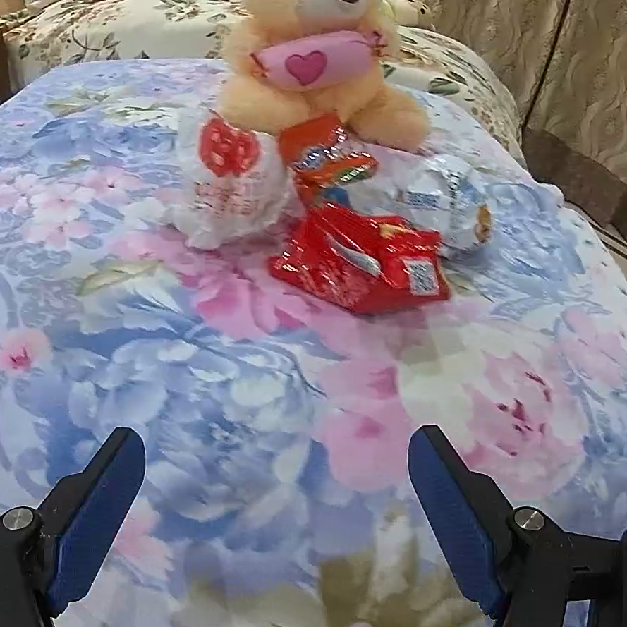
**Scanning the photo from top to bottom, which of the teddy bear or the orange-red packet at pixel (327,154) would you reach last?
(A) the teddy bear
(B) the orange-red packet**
(B) the orange-red packet

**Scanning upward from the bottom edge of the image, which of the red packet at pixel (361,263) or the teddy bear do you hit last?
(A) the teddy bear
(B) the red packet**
(A) the teddy bear

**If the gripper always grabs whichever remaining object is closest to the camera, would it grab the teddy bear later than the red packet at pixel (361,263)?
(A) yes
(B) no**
(A) yes

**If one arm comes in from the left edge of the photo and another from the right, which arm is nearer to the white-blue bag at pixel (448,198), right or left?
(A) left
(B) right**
(B) right

